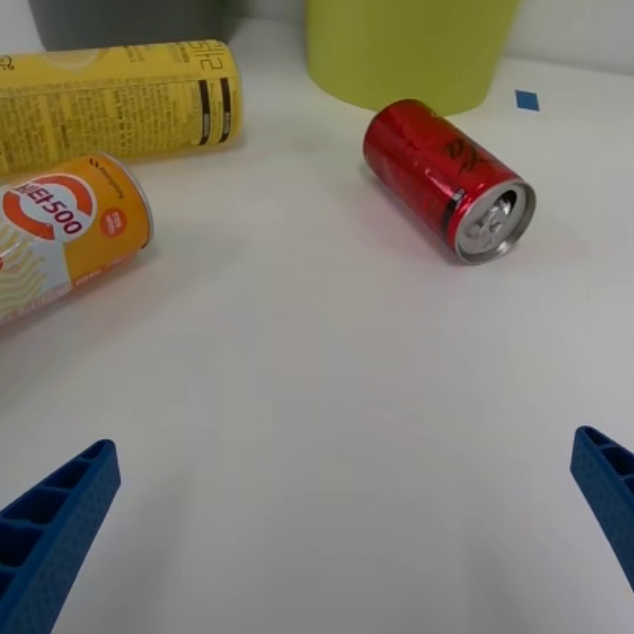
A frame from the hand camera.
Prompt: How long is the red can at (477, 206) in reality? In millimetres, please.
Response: Best guess, 109 mm.

